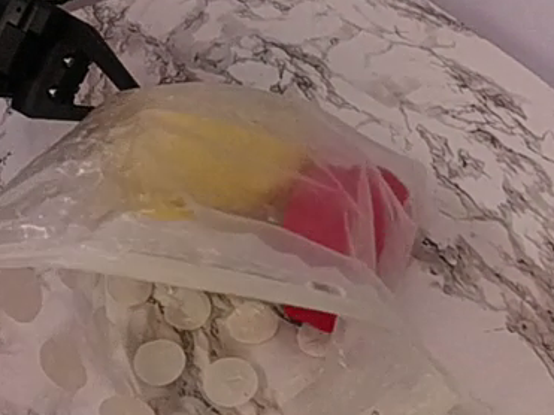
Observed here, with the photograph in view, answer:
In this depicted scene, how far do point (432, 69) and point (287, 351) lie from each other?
30.8 centimetres

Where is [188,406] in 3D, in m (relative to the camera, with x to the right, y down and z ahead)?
(-0.050, 0.107, 0.264)

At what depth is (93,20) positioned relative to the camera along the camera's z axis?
565mm

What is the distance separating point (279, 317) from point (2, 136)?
1.032 feet

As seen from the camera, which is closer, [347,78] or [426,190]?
[426,190]

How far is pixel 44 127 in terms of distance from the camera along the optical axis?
43.2 cm

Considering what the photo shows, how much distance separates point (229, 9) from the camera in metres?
0.55

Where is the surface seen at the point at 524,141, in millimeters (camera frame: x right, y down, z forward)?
(202, -54, 385)

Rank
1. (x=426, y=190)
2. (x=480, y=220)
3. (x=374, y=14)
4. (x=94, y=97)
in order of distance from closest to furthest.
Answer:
1. (x=480, y=220)
2. (x=426, y=190)
3. (x=94, y=97)
4. (x=374, y=14)

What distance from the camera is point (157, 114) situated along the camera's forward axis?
0.27 m

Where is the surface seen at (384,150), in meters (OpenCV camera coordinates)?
(0.082, -0.044, 0.386)

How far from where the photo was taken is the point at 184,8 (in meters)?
0.56

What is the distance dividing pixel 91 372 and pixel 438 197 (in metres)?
0.26

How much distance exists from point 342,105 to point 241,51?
0.13 m

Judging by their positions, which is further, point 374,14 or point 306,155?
point 374,14

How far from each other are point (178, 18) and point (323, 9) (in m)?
0.16

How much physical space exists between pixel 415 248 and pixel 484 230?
0.171 ft

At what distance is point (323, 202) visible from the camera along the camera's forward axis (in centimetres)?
26.8

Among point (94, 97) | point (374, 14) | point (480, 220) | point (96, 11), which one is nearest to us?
point (480, 220)

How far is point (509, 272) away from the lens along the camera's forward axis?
0.31 m

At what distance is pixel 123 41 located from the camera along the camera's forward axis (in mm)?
523

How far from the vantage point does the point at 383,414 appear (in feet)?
0.77

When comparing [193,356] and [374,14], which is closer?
[193,356]
